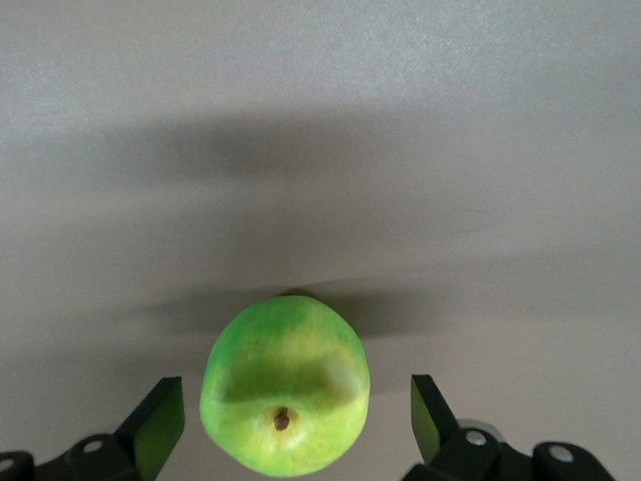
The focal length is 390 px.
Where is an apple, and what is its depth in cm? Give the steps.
Position in the image: (285, 393)
Opposite edges: (234, 458), (340, 317)
Size in pixels = √((340 − 234)² + (458 − 317)²) = 176 px
Physical size ≈ 8.0 cm
Distance from the camera = focal length × physical size ÷ size in pixels = 390 × 8.0 ÷ 176 = 17.7 cm
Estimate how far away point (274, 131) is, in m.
0.19
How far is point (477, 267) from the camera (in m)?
0.21
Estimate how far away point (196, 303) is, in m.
0.22
